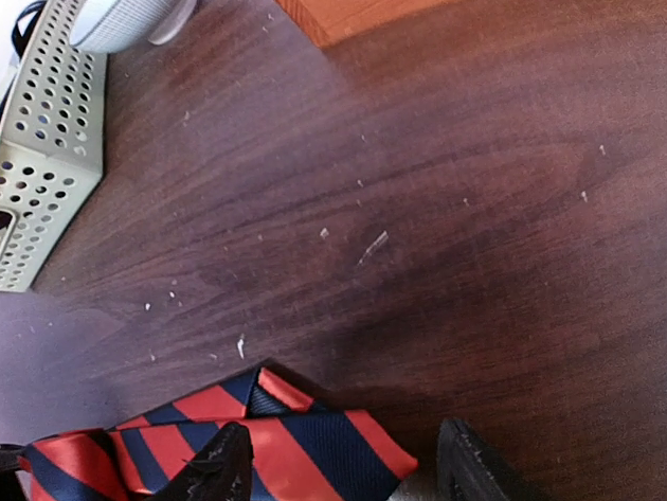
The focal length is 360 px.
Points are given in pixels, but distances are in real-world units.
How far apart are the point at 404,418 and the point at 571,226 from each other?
7.5cm

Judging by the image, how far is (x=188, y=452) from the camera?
0.126 meters

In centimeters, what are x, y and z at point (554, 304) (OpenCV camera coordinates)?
(6.1, 1.5, 8.6)

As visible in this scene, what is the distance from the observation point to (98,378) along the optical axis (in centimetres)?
18.2

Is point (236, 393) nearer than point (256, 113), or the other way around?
point (236, 393)

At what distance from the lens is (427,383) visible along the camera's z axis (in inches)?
3.91

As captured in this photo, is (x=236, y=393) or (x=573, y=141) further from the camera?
(x=236, y=393)

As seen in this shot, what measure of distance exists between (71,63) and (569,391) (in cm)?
35.7

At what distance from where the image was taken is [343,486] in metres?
0.091

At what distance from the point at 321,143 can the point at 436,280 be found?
6.6cm

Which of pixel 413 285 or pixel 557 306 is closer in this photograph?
pixel 557 306

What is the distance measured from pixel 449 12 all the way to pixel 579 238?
0.318ft

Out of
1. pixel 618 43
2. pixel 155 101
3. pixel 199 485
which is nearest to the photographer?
pixel 199 485

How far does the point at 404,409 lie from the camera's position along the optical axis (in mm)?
101

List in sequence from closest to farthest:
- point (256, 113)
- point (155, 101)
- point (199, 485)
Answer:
point (199, 485), point (256, 113), point (155, 101)

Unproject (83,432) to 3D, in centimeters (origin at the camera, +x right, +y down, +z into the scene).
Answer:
(-13.0, 9.4, 13.8)

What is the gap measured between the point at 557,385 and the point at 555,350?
0.010 m

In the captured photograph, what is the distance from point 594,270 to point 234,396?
0.128m

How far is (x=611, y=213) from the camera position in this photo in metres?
0.081

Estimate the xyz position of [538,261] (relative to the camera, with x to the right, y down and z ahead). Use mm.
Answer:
(58, 3, 90)

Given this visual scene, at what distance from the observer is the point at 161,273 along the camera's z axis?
0.162 metres

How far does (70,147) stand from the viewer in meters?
0.185

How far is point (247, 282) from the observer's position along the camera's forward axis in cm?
13.5
